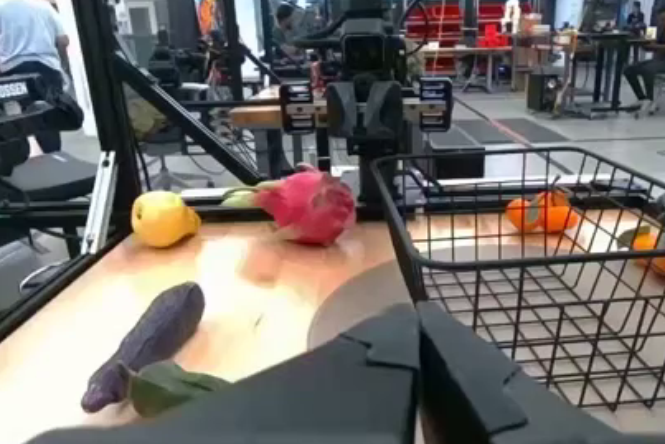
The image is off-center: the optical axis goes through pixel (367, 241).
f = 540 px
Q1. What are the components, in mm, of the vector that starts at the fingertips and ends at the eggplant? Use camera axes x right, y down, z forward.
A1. (-167, 48, 323)

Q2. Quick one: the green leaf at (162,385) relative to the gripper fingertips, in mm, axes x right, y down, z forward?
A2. (-144, 79, 245)

